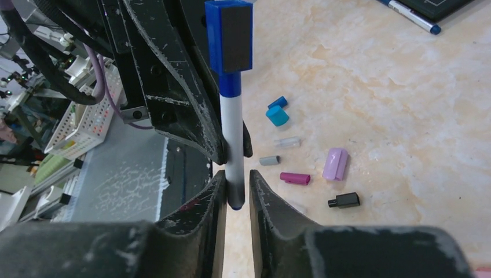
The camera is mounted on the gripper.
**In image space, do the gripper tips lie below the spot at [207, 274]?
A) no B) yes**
A) no

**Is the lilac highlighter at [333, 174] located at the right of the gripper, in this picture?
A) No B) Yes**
B) Yes

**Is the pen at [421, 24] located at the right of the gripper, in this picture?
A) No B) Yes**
B) Yes

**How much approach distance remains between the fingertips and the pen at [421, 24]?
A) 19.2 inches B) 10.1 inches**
B) 10.1 inches

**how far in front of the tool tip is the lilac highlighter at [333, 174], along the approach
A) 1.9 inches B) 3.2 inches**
B) 3.2 inches

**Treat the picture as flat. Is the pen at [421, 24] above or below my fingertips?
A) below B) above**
B) above

